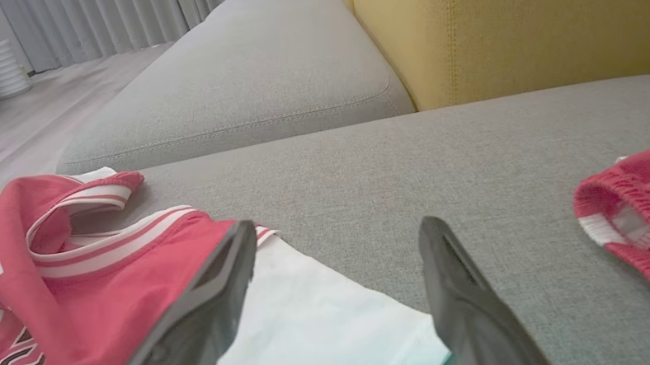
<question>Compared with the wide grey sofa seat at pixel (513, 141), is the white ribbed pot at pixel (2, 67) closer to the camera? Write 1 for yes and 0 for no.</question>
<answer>0</answer>
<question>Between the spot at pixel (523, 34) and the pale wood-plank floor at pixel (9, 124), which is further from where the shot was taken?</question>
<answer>pale wood-plank floor at pixel (9, 124)</answer>
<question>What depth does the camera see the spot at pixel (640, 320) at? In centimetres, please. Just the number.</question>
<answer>16</answer>
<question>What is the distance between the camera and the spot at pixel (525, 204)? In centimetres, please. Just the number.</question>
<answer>23</answer>
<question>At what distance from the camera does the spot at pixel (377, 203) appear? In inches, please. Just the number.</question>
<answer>10</answer>
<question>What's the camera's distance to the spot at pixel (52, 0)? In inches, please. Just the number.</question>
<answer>133</answer>
